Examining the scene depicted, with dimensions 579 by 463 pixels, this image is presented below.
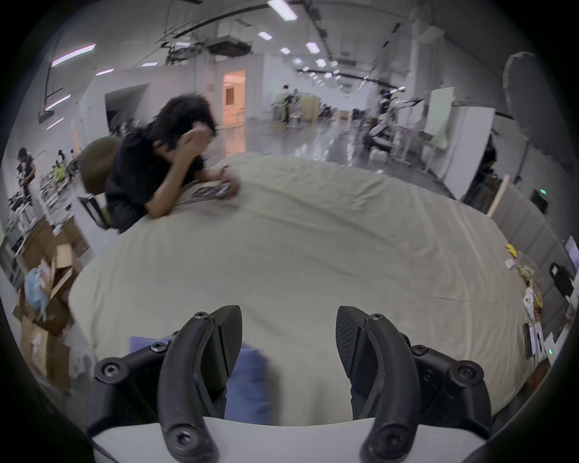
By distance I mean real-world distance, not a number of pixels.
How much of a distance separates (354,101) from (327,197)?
6.46m

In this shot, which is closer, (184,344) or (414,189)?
(184,344)

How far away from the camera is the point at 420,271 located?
1.257 feet

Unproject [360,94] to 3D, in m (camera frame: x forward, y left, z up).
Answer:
(4.451, -2.493, 4.894)

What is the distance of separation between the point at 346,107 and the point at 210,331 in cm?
696.1

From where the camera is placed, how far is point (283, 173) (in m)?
0.77

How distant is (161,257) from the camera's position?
0.36 m

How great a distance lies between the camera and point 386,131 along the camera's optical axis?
10.277ft

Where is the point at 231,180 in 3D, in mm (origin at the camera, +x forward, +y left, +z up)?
(579, 210, 186)

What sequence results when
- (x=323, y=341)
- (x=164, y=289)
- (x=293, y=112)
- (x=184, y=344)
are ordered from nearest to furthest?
(x=184, y=344)
(x=323, y=341)
(x=164, y=289)
(x=293, y=112)

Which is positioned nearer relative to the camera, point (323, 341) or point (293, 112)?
point (323, 341)

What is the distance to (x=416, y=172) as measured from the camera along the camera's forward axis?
9.297 feet

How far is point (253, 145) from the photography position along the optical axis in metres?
3.18

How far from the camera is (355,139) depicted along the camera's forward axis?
4065 mm

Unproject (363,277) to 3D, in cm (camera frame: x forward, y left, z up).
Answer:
(36.7, -17.2, -10.5)

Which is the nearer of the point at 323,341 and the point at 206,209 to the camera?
the point at 323,341

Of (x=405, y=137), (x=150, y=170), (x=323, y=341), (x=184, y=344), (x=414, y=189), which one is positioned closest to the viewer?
(x=184, y=344)

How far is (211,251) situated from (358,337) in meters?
0.39

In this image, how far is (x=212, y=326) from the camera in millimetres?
73

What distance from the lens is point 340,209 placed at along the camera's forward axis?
0.57 meters

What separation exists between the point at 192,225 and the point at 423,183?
3.48 m

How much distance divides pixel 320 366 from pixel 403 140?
4589mm

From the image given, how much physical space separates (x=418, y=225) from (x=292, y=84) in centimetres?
714.0
